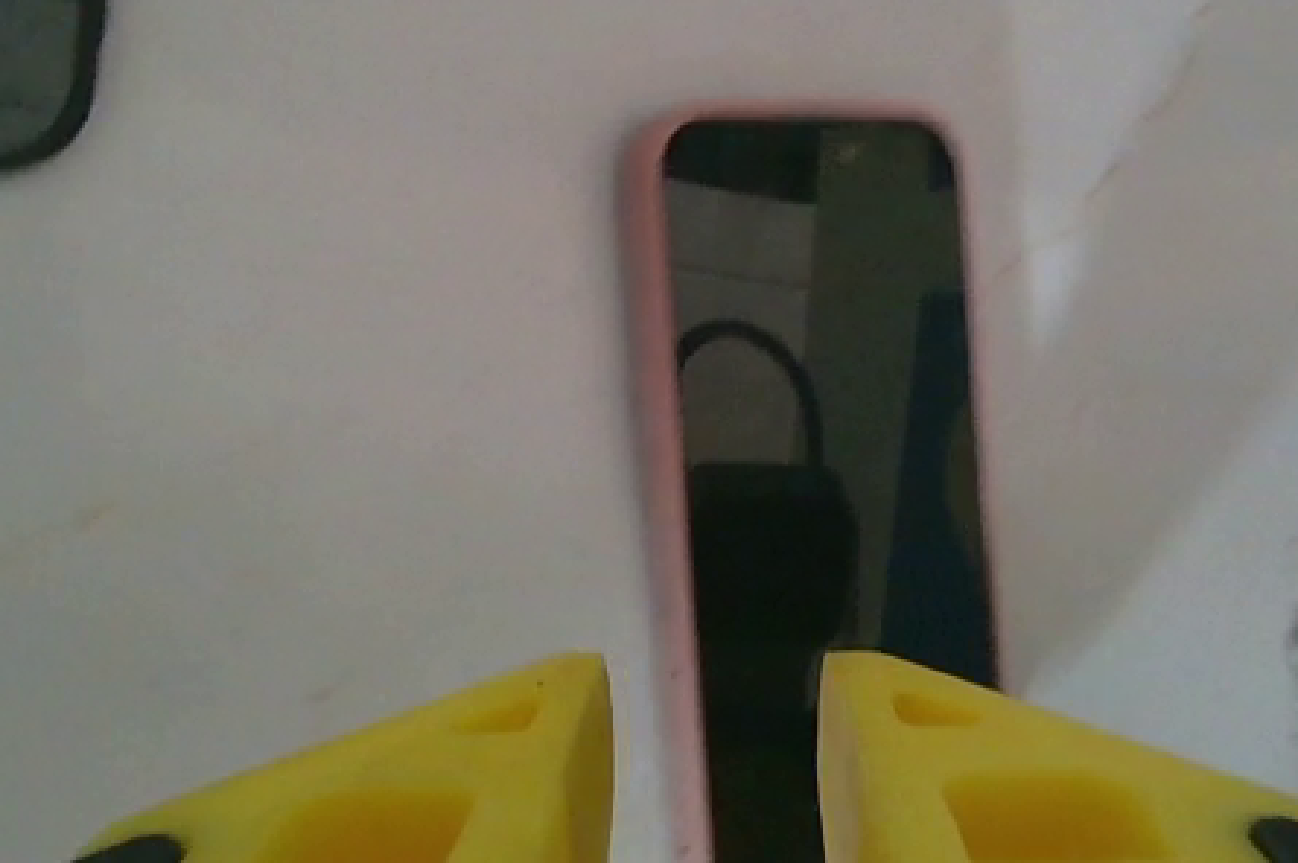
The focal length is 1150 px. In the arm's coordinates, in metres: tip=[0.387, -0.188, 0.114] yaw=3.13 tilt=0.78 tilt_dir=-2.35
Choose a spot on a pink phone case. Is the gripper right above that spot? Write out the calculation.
Pink phone case: pixel (646, 199)
Where the gripper would land: (354, 563)
Offset right in the image ≈ 0.047 m
Offset up in the image ≈ 0.058 m
Image right, in the arm's axes = (cos(yaw), sin(yaw)) = (cos(3.13), sin(3.13)) = (-1.000, 0.012)
Image up, in the arm's axes = (-sin(yaw), cos(yaw)) = (-0.012, -1.000)
Move = offset right × image right + offset up × image up = 0.047 × (-1.000, 0.012) + 0.058 × (-0.012, -1.000) = (-0.048, -0.057) m
Target = tip + move = (0.387, -0.188) + (-0.048, -0.057) = (0.339, -0.245) m
Length of the move = √((-0.048)² + (-0.057)²) = 0.075 m
Lined up (within 0.02 m)? 0.075 ≥ 0.02, so no
